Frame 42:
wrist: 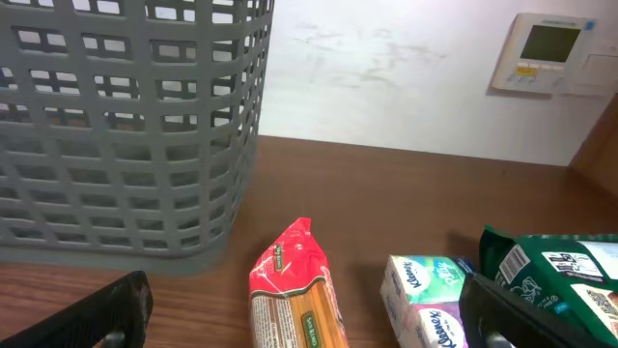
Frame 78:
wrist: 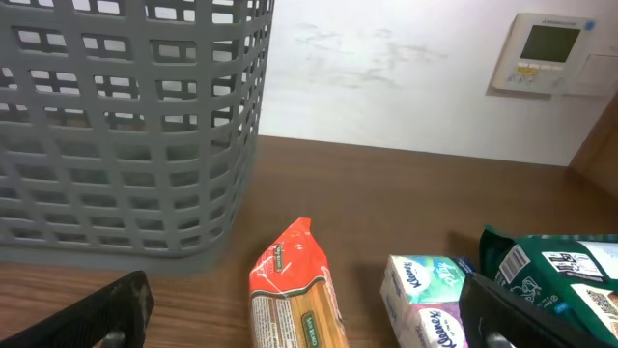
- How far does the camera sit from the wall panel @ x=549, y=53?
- 0.528 m
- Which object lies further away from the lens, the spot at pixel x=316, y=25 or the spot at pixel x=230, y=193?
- the spot at pixel x=316, y=25
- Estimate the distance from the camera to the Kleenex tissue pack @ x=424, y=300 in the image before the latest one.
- 0.232 m
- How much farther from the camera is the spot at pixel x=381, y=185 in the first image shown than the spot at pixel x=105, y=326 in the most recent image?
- 0.419 m
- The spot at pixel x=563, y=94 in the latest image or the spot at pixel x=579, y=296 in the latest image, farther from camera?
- the spot at pixel x=563, y=94 in the latest image
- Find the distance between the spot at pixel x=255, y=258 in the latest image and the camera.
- 0.330 m
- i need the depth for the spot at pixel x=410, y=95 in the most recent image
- 0.581 m
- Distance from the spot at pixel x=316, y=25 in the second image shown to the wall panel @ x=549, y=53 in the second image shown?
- 0.399 m
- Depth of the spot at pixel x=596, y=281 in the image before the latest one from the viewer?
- 0.254 m
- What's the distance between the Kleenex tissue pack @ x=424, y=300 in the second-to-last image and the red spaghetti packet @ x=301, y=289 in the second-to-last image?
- 0.094 m
